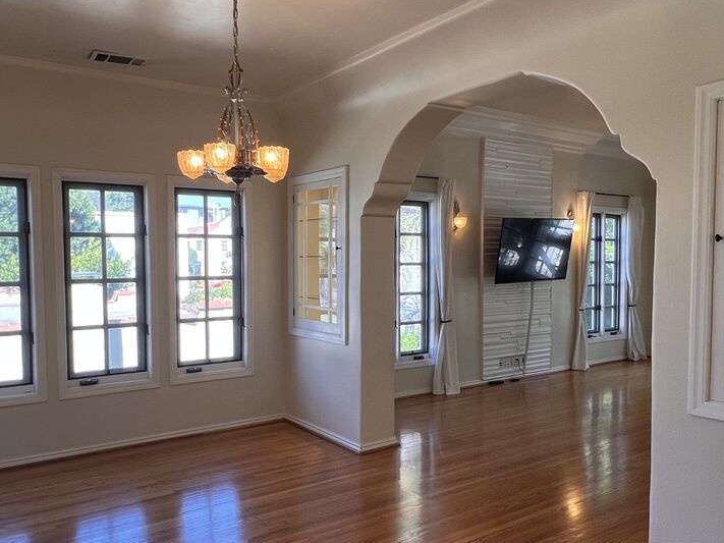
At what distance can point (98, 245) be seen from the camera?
15.9ft

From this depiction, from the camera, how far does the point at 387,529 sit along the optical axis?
3494mm

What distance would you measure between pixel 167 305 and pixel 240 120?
2721 millimetres

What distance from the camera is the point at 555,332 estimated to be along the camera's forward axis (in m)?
8.29

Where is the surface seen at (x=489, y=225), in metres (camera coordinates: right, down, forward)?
(1.56, -0.56, 7.50)

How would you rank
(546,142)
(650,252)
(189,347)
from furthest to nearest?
(650,252), (546,142), (189,347)

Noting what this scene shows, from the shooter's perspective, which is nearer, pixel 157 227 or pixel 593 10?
pixel 593 10

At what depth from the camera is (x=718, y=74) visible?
8.96 feet

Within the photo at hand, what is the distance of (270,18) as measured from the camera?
3.66 metres

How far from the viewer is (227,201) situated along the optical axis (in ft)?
18.3

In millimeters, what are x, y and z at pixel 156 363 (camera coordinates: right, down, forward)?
(-1794, 799, 5070)

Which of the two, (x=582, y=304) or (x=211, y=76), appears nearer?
(x=211, y=76)

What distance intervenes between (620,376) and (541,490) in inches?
176

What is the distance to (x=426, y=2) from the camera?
346cm

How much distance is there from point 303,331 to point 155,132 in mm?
2188

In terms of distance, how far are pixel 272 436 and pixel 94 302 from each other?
76.2 inches

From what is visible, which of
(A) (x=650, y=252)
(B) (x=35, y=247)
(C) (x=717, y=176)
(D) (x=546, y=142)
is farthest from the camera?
(A) (x=650, y=252)

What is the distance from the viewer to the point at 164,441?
5.08 metres

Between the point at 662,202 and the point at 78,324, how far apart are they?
4259mm

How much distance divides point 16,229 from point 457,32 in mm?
3533

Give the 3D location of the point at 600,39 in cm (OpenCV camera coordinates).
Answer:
(120, -118, 315)

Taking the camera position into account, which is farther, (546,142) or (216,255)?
(546,142)

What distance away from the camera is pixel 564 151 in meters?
8.23
